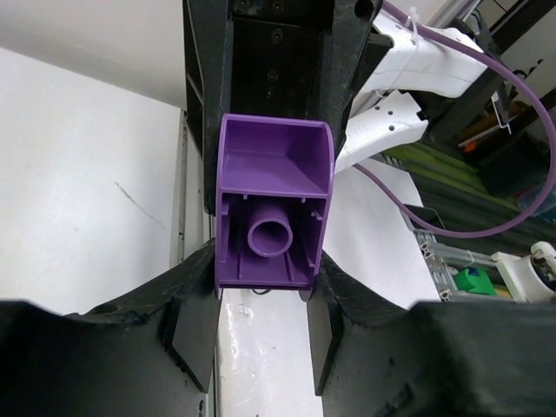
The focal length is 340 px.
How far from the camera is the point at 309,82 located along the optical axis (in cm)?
16.8

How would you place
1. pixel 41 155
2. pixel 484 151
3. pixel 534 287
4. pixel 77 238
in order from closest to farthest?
pixel 77 238, pixel 41 155, pixel 534 287, pixel 484 151

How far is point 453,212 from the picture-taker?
293.0 centimetres

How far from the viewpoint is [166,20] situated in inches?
22.14

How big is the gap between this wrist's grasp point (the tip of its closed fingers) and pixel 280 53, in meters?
0.091

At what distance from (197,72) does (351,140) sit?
316 mm

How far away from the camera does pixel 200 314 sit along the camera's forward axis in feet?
0.232

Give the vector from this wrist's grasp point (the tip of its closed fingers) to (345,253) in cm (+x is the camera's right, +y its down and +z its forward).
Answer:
(13.5, 6.3, 50.5)

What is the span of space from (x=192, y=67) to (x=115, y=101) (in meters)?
0.500

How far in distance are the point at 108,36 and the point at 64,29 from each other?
6.5cm

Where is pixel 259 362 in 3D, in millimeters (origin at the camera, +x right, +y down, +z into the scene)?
(-24, 196, 440)

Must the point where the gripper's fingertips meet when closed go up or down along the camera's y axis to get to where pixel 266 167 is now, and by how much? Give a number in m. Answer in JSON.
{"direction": "up", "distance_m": 0.030}

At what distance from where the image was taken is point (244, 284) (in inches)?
4.17

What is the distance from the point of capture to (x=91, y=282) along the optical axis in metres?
0.396

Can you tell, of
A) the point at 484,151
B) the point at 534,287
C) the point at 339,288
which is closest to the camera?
the point at 339,288

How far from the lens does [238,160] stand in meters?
0.105

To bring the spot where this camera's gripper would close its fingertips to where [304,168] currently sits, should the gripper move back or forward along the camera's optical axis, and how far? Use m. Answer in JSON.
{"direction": "back", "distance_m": 0.044}

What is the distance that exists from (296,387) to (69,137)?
1.780 ft

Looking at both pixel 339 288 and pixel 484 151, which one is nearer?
pixel 339 288

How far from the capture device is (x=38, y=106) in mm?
493

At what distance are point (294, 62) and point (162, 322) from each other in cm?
13.9

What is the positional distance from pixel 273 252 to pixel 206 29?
8.3 cm

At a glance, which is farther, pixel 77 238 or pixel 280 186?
pixel 77 238

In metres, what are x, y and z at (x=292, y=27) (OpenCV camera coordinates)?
(0.006, -0.082, 0.151)

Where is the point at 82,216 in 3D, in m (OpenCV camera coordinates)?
(-0.251, 0.006, 0.434)

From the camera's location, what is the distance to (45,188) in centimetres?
43.1

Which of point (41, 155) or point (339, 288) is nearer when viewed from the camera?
point (339, 288)
